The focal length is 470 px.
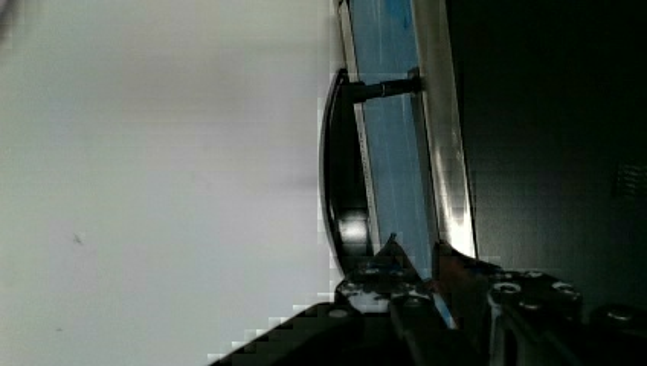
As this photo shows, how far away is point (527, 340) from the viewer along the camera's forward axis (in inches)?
4.00

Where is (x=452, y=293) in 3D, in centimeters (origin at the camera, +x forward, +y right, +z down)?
(15.1, 3.9, 3.7)

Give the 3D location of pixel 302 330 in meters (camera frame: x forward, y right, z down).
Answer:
(0.100, -0.006, 0.032)

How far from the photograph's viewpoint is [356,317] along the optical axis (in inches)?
4.21

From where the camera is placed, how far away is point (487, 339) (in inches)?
4.83

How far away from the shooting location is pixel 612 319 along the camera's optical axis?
0.352ft

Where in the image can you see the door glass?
(389, 153)

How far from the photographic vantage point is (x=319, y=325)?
0.10 m

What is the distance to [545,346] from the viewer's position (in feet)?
0.30

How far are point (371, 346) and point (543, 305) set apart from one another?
43mm

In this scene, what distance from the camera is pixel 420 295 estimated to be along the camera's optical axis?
0.395ft

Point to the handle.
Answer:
(339, 176)

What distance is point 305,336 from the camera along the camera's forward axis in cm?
9.7

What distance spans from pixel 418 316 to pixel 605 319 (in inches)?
1.64
